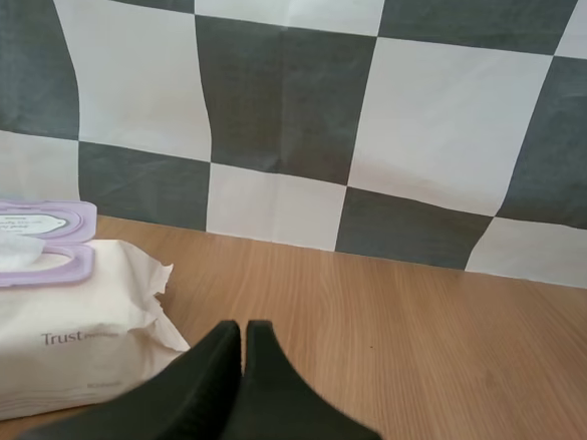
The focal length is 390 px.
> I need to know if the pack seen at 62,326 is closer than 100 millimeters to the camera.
No
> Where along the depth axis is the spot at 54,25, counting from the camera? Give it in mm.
383 millimeters
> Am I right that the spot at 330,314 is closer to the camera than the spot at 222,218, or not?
Yes
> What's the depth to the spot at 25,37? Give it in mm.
394 millimeters
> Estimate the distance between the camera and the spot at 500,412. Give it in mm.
283 millimeters
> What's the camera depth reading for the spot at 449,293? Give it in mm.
416 millimeters
